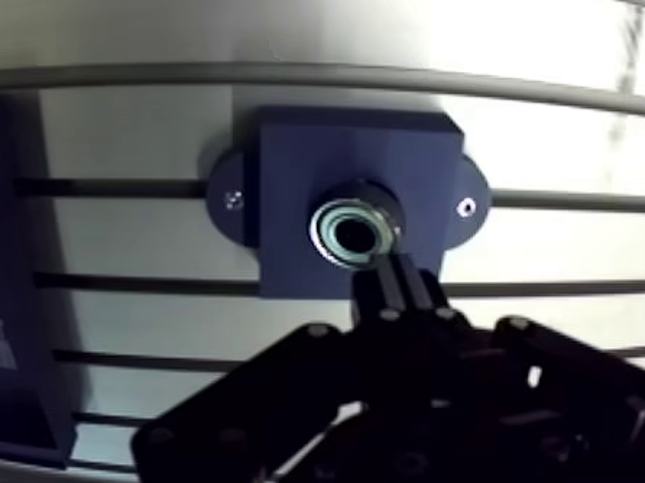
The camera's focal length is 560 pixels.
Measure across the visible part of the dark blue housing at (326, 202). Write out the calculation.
Physical size ≈ 11.9 cm
Endpoints: (206, 202), (490, 202)
Apparent size = 490 - 206 = 284 px
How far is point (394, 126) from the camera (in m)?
0.198
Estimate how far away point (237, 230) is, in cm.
22.9
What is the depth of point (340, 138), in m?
0.196
